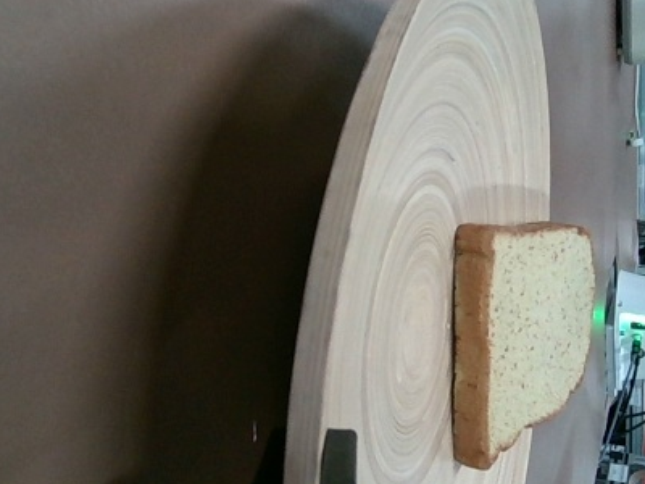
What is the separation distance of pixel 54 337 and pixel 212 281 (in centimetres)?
4.8

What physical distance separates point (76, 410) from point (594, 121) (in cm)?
85.0

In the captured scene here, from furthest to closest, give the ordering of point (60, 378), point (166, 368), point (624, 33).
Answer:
point (624, 33) → point (166, 368) → point (60, 378)

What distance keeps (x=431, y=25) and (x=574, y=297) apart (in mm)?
208

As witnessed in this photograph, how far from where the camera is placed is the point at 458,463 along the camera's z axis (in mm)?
299

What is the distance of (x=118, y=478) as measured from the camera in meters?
0.144

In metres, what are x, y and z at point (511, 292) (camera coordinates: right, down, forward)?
(0.090, 0.024, 0.292)

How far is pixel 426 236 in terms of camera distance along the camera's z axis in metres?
0.251

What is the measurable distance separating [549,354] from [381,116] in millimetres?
230

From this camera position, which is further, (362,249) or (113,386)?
(362,249)

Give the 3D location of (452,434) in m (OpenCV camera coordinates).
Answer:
(0.061, 0.091, 0.293)

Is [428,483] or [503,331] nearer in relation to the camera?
[428,483]

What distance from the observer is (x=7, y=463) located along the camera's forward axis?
0.120 metres

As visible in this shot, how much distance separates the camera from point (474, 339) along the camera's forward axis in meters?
0.281

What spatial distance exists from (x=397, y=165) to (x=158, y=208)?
93 mm

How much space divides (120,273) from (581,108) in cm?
71.1

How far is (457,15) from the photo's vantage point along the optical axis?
223mm

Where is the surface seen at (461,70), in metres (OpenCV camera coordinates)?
(0.055, -0.068, 0.244)

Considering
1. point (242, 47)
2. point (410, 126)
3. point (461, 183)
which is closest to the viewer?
point (242, 47)

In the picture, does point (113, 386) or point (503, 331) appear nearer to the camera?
point (113, 386)

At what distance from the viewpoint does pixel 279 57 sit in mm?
192

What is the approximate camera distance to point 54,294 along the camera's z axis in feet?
0.419

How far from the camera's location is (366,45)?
0.243 metres
